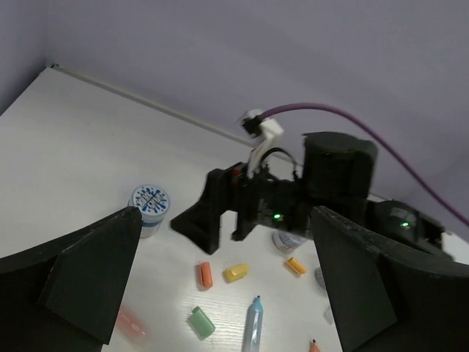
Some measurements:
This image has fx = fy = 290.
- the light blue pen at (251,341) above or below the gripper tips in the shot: below
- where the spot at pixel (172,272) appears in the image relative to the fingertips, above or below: below
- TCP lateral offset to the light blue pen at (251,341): right: 3.0 cm
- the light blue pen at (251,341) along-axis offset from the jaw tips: 0.5 cm
